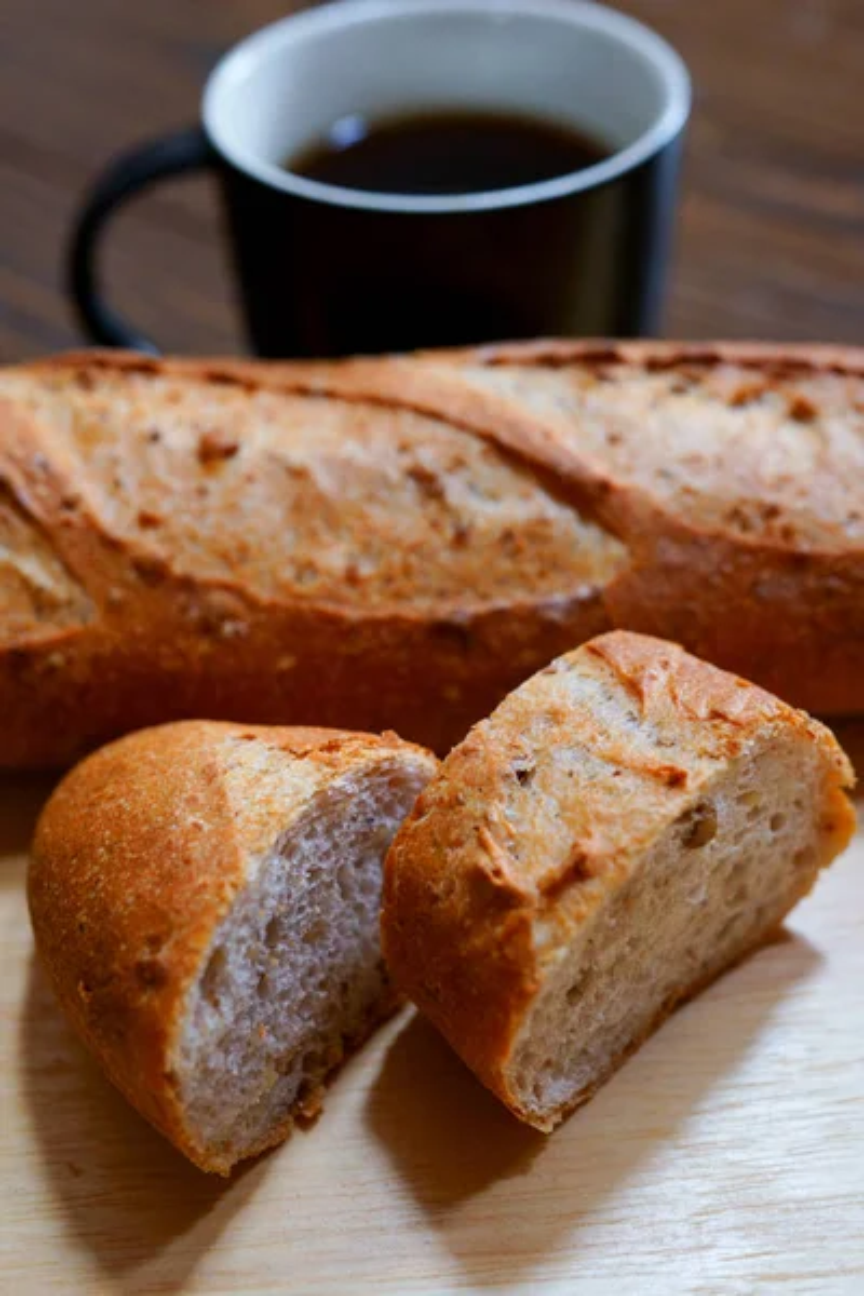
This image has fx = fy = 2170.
Give me the width of the crusty bread at (603, 860), please. In inches, please.
2.5

From this vantage point, how far off is the crusty bread at (603, 860), in inches?
11.5

